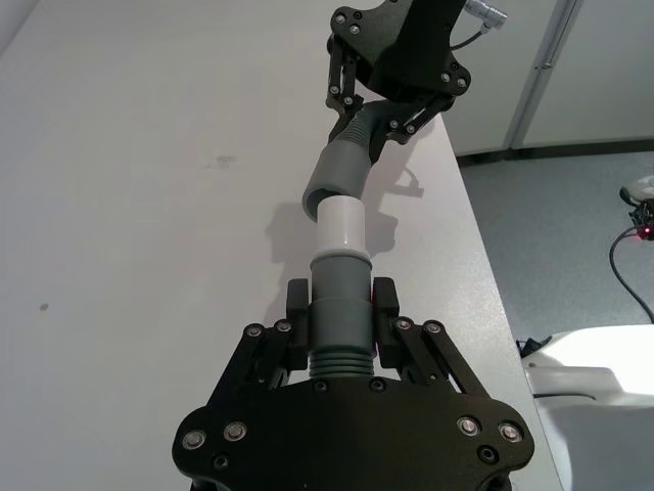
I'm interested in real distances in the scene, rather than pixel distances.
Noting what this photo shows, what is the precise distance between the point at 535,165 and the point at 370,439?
121.4 cm

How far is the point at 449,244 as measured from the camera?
305mm

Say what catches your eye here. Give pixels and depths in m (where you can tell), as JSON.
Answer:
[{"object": "grey floor", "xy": [572, 236]}, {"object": "cuff", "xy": [334, 173], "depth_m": 0.190}]

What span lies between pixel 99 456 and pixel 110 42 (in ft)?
1.700

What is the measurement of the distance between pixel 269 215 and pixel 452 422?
0.831 feet

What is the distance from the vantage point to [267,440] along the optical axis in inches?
4.11

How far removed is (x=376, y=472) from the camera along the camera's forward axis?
9.7cm

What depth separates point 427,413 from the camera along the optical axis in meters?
0.109

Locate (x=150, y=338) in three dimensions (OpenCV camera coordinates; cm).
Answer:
(-11.2, 5.8, 25.7)

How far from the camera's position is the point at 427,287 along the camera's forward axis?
28.0 centimetres

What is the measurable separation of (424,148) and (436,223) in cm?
9.5

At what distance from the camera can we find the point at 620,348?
569mm

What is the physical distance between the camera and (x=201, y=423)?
4.10 inches

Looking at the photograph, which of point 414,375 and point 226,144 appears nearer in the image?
point 414,375

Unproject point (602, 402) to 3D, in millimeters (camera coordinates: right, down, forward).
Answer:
(357, 200, 513)

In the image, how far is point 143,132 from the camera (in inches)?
15.75

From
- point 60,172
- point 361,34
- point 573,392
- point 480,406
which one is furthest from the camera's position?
point 573,392

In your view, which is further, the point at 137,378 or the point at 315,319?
the point at 137,378
